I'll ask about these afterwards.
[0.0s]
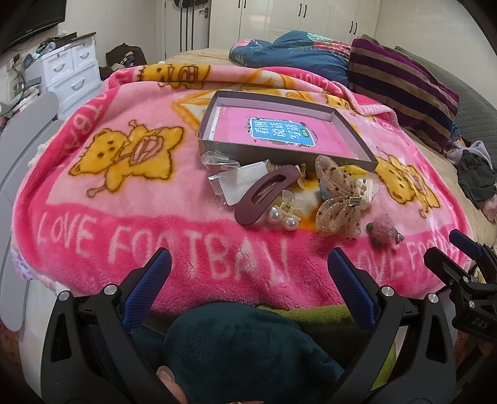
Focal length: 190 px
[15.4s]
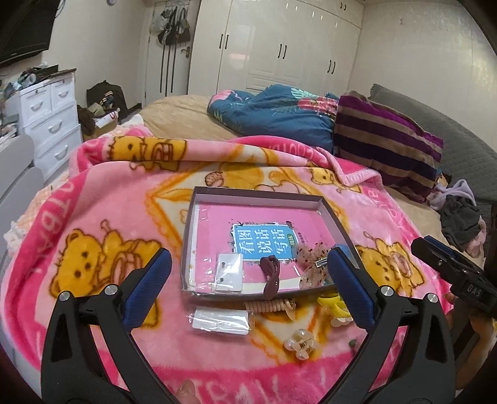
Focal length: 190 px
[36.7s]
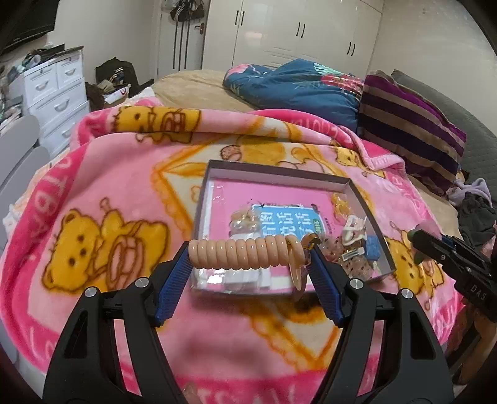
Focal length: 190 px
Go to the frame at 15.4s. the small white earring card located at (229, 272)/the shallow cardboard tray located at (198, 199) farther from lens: the shallow cardboard tray
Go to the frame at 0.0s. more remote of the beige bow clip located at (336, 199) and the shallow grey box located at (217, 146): the shallow grey box
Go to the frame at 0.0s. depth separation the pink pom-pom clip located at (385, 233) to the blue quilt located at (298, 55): 38.7 cm
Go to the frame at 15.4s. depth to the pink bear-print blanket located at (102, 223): 29.0 cm
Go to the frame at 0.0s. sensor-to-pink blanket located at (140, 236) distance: 18.9 cm
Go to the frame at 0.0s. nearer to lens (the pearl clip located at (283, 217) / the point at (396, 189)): the pearl clip located at (283, 217)
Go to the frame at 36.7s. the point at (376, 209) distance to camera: 37.6 cm
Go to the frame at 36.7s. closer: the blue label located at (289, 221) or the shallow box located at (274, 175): the blue label
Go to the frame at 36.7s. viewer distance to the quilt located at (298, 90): 57.8 cm
